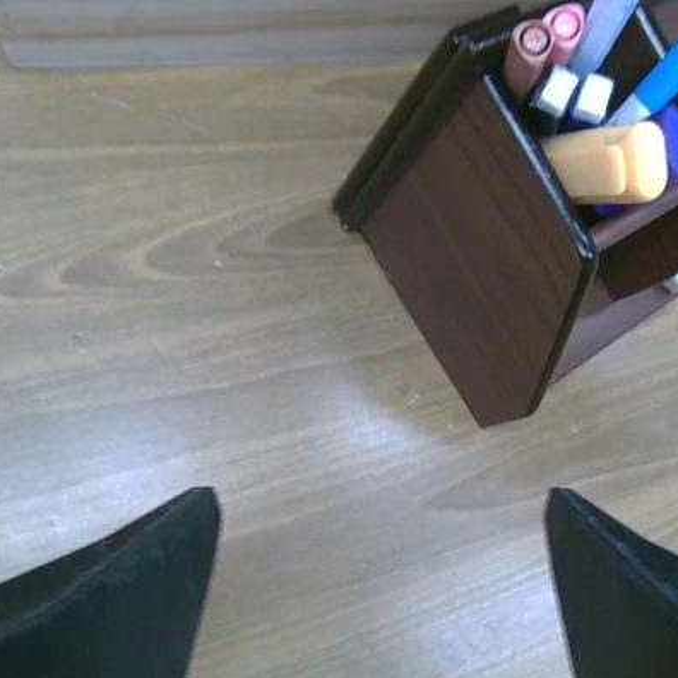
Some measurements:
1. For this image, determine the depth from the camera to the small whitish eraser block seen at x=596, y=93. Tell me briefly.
Roughly 0.208 m from the viewpoint.
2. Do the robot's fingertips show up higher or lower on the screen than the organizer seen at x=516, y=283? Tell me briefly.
In the shot, the robot's fingertips appear lower than the organizer seen at x=516, y=283.
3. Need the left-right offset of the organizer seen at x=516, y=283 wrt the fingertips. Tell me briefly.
Around 0.047 m right.
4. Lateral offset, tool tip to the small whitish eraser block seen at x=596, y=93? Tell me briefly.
From here, 0.065 m right.
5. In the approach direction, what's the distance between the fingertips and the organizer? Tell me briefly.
Around 0.122 m forward.
